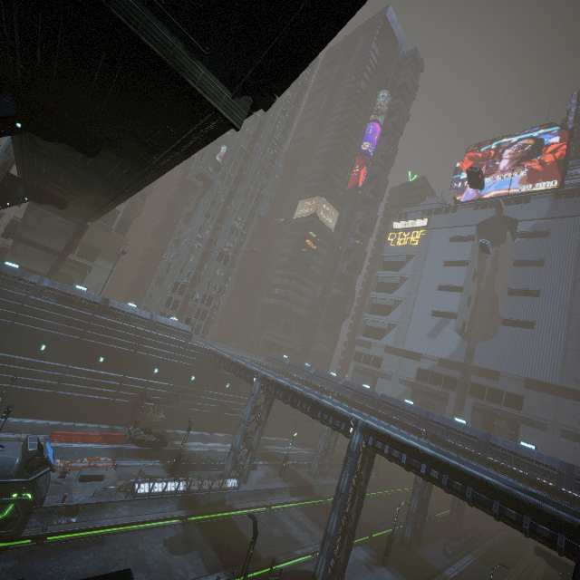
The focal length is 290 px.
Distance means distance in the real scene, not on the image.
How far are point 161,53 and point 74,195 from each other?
1784cm

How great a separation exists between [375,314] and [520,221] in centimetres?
3493

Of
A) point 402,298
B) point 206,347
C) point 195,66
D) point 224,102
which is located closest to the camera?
point 195,66

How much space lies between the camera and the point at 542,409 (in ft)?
150

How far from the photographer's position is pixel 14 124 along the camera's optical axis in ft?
30.3

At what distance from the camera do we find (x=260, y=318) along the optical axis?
7619 centimetres

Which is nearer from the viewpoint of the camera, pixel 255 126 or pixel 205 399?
pixel 205 399

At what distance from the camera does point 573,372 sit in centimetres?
4475

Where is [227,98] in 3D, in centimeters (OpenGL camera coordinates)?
(-148, 456, -689)

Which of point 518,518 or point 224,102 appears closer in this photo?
point 224,102

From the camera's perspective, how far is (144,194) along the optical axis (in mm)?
53938

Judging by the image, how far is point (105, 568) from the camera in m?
18.2

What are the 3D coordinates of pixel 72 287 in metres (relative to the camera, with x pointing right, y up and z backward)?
(-24.43, 0.25, -32.50)

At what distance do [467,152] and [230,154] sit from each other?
190 feet

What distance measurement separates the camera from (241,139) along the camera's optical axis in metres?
60.0

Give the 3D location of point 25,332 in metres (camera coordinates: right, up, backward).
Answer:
(-26.84, -4.28, -29.47)

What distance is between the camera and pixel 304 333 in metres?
75.6

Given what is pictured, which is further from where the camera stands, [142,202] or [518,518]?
[142,202]

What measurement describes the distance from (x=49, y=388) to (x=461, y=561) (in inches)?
1918

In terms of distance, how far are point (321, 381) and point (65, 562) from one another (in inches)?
1298

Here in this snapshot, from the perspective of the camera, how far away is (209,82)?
6.58 m

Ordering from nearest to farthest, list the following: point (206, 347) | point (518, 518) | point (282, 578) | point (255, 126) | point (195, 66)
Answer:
point (195, 66) < point (518, 518) < point (282, 578) < point (206, 347) < point (255, 126)

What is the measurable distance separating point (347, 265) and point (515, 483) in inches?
2490
